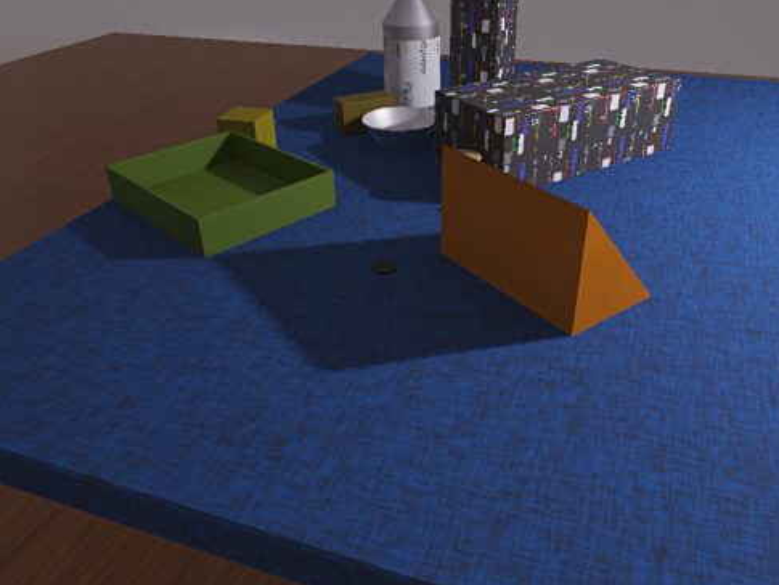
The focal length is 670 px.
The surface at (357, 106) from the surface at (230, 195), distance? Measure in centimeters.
roughly 20.2 cm
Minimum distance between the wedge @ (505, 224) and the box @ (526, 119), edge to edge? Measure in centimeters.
roughly 5.5 cm
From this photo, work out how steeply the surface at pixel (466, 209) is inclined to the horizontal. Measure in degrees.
roughly 90 deg
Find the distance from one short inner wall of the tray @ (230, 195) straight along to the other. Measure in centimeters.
roughly 15.3 cm
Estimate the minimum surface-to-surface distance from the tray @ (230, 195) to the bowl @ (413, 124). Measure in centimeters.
roughly 11.4 cm
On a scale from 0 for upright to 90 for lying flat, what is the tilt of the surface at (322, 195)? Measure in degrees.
roughly 0 deg
